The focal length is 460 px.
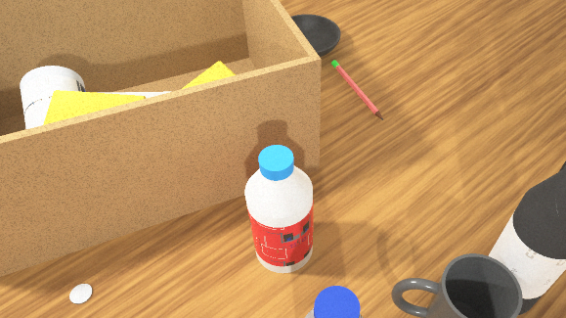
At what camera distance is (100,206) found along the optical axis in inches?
18.99

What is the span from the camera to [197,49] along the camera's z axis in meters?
0.686

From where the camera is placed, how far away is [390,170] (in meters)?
0.568

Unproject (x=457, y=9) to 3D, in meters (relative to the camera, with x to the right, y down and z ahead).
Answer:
(0.315, -0.271, 0.805)

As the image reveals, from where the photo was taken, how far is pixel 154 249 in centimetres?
51.3

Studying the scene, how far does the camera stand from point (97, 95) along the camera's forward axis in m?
0.490

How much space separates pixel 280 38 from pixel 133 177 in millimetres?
223

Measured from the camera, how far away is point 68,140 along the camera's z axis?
1.351 feet

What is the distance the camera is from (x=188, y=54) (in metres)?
0.687

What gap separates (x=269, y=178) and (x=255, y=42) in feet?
1.054

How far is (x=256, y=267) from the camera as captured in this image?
0.491m

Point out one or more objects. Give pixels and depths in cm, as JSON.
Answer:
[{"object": "bottle", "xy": [281, 211], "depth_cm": 40.4}, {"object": "mug", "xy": [473, 297], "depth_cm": 43.0}]

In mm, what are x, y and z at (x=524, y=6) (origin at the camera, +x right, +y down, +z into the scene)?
(441, -279, 804)
